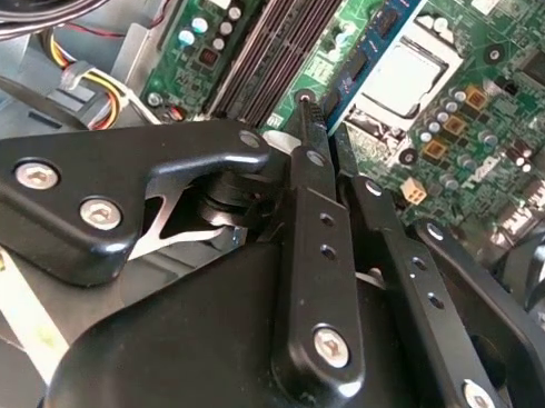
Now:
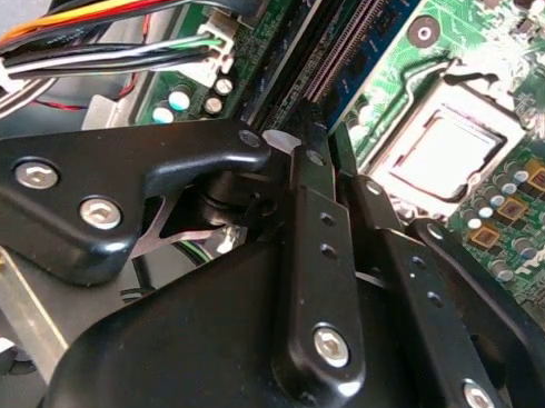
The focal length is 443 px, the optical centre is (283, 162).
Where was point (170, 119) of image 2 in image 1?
[191, 42]
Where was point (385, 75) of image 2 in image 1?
[355, 11]
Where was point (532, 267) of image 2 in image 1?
[475, 182]
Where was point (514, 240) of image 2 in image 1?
[459, 156]
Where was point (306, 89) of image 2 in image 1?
[295, 20]
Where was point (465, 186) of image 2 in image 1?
[418, 105]
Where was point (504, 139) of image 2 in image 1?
[446, 66]
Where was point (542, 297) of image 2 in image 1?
[484, 210]
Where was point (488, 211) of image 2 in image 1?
[436, 126]
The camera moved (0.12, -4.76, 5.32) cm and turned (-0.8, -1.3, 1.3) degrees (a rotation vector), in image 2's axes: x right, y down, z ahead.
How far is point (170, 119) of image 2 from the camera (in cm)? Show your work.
In image 1: (191, 42)
Lens distortion: small
With the camera's turn undone = (191, 42) rotated by (0.8, 1.3, -1.3) degrees = (198, 38)
Disparity in y = 38 - 119 = -81 px
Pixels from centre = 38 - 162 = -124 px
Depth = (focal length · move down - pixels from centre · move ahead) / disparity = (443 · (-4.76) - (-124) · 5.32) / (-81) = (-2108.68 - (-659.68)) / (-81) = -1449 / (-81) = 17.9 cm
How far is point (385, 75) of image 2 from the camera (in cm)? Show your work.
In image 1: (355, 11)
Lens distortion: small
With the camera's turn undone = (355, 11) rotated by (0.8, 1.3, -1.3) degrees = (362, 2)
Disparity in y = 2 - 75 = -73 px
Pixels from centre = 2 - 162 = -160 px
Depth = (focal length · move down - pixels from centre · move ahead) / disparity = (443 · (-4.76) - (-160) · 5.32) / (-73) = (-2108.68 - (-851.2)) / (-73) = -1257.48 / (-73) = 17.2 cm
